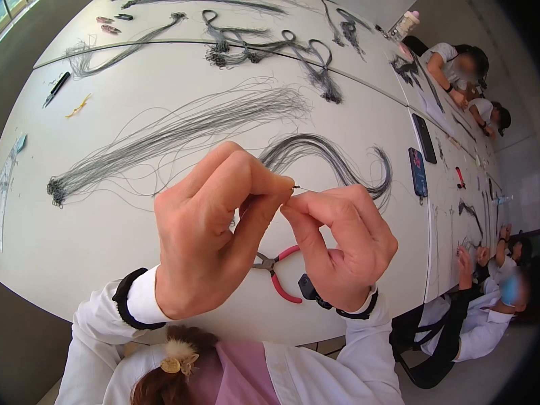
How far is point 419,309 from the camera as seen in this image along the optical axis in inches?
27.09

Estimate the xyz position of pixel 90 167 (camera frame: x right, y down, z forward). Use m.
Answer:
(-0.290, -0.057, 0.243)

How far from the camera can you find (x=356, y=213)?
0.114 metres

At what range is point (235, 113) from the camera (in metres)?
0.333

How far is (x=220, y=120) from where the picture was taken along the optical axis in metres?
0.323

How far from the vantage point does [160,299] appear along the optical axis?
116mm

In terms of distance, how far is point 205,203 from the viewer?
0.085 metres

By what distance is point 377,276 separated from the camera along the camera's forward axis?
110 mm

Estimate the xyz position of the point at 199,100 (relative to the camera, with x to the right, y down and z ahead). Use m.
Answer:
(-0.120, -0.181, 0.320)

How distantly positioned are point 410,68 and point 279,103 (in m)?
0.793

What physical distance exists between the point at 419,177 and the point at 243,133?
0.481m

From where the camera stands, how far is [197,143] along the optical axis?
30.5cm

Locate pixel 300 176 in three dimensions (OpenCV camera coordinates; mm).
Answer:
(117, -99, 791)

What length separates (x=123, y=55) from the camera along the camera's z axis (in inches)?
11.33

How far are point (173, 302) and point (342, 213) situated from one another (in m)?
0.115
